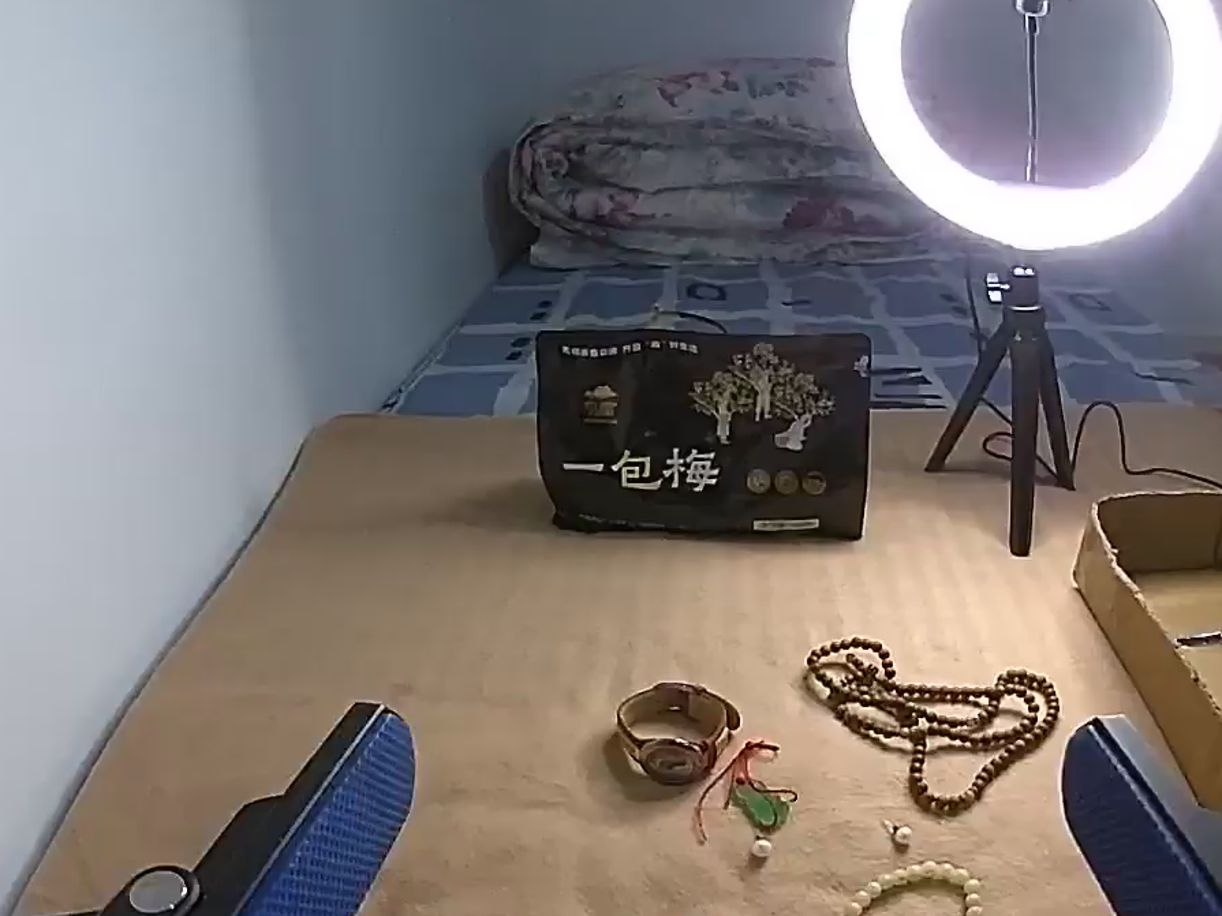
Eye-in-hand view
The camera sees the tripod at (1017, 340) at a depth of 59 centimeters.
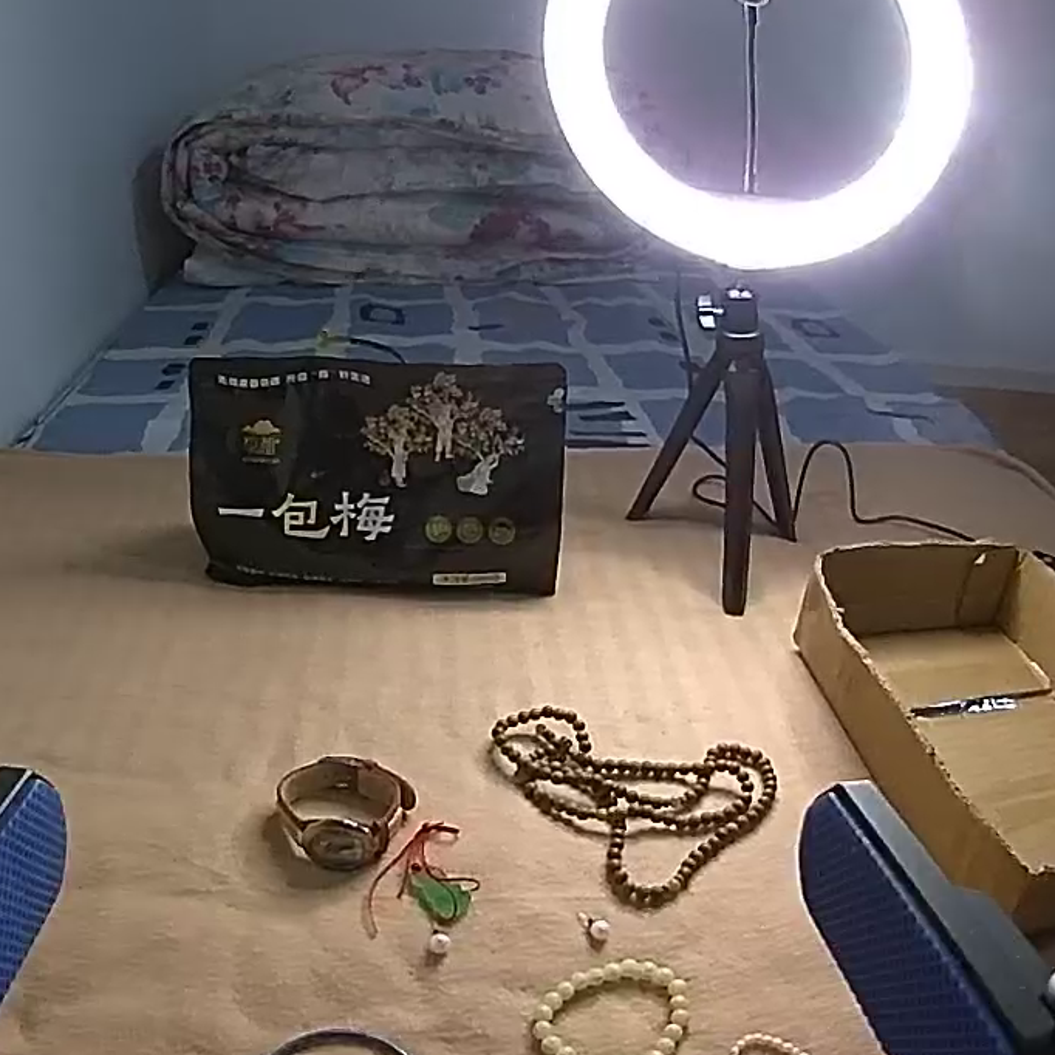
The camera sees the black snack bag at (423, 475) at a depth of 59 centimeters.
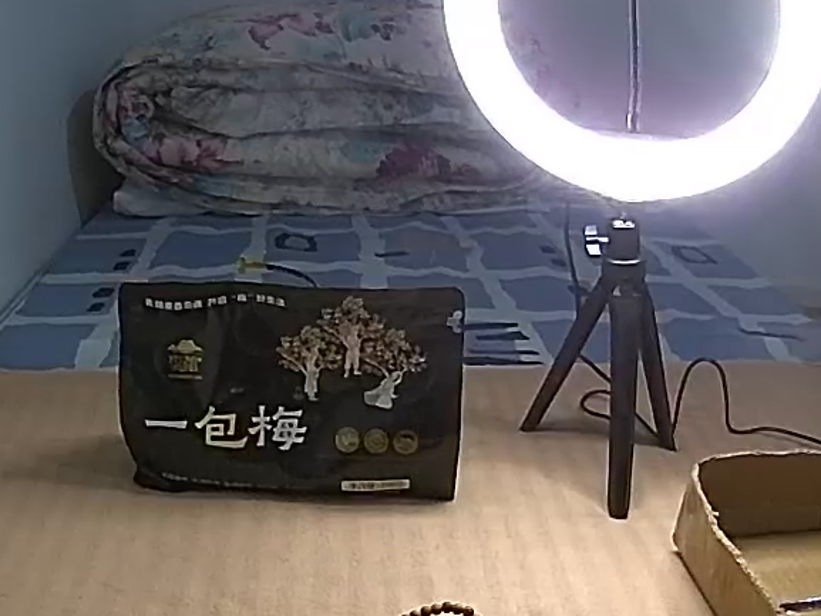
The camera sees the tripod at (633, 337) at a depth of 60 centimeters.
